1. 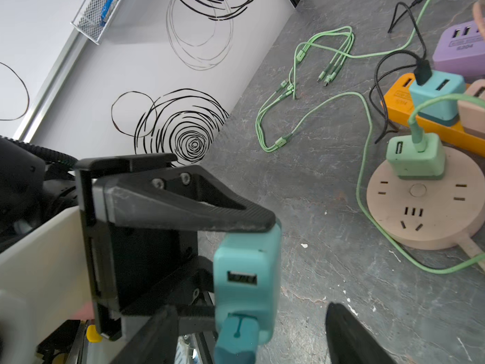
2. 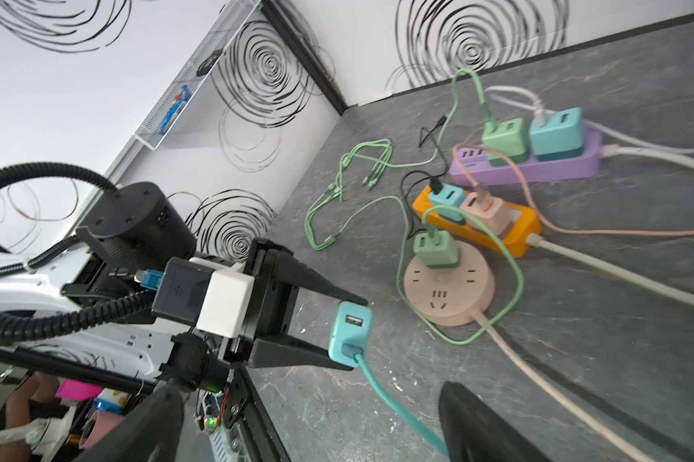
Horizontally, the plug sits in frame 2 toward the right.
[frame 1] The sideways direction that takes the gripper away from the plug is left.
